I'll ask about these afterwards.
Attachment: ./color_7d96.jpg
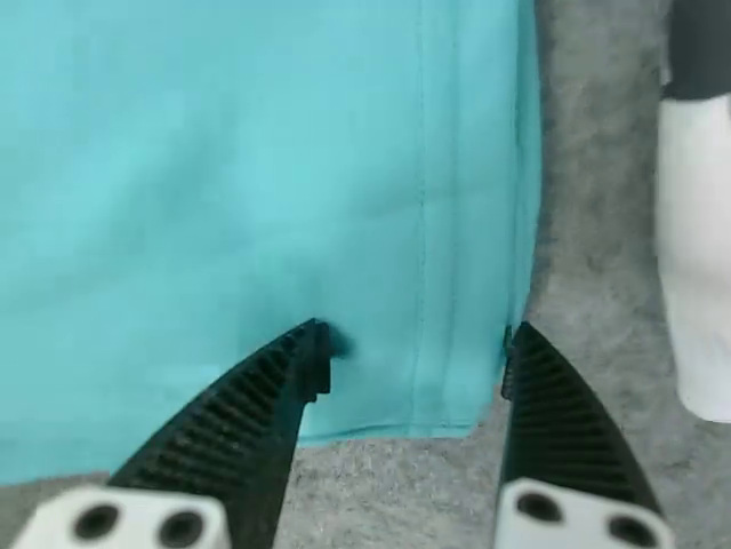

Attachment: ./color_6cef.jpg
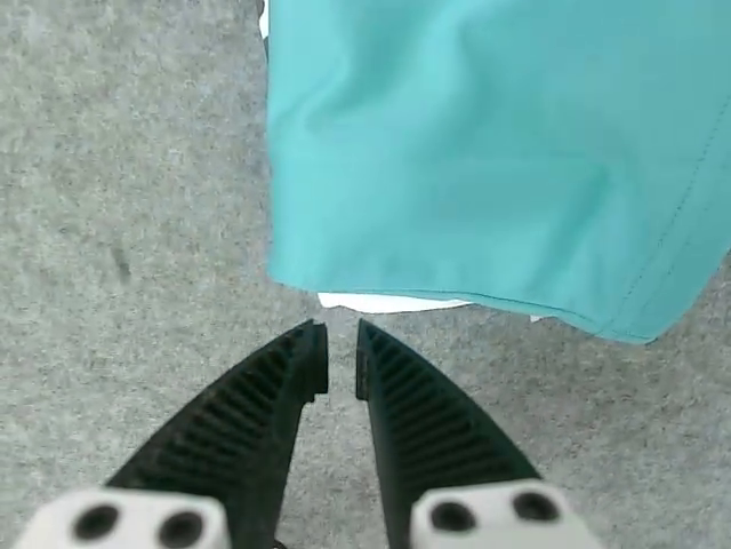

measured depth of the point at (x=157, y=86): 19.5 centimetres
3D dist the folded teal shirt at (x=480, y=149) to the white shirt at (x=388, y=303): 6.3 centimetres
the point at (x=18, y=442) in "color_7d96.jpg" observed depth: 15.2 centimetres
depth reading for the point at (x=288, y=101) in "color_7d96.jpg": 11.6 centimetres
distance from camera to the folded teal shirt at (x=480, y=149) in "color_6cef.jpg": 16.7 centimetres
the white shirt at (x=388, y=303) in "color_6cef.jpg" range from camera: 19.1 centimetres
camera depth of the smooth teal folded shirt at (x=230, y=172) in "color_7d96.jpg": 12.3 centimetres
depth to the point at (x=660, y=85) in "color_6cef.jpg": 17.3 centimetres
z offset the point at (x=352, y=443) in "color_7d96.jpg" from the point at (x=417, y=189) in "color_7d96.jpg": 4.4 centimetres
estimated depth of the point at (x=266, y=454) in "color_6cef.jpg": 9.1 centimetres
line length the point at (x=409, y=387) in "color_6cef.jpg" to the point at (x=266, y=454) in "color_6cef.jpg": 3.3 centimetres
